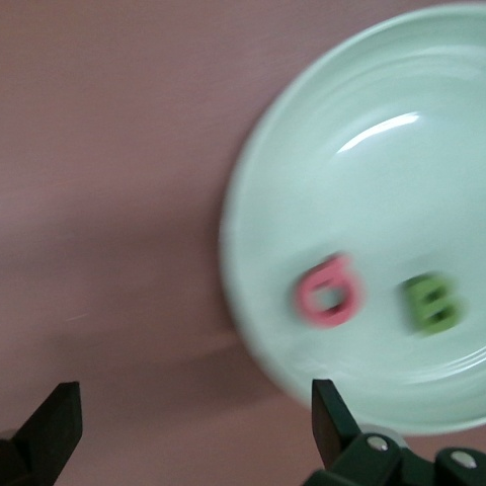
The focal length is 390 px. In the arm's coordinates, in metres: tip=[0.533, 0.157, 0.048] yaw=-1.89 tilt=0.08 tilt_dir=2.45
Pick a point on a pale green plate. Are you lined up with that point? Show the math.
Pale green plate: pixel (396, 157)
Where the gripper would land: (204, 334)
Gap right in the image ≈ 0.097 m
Gap up in the image ≈ 0.094 m
Image right, in the arm's axes = (cos(yaw), sin(yaw)) = (cos(-1.89), sin(-1.89)) = (-0.314, -0.949)
Image up, in the arm's axes = (-sin(yaw), cos(yaw)) = (0.949, -0.314)
Move = gap right · image right + gap up · image up = 0.097 · (-0.314, -0.949) + 0.094 · (0.949, -0.314) = (0.059, -0.122) m
New position = tip + move = (0.533, 0.157) + (0.059, -0.122) = (0.592, 0.035) m
Distance to move = √(0.059² + (-0.122)²) = 0.136 m
Lined up (within 0.02 m)? 0.136 ≥ 0.02, so no
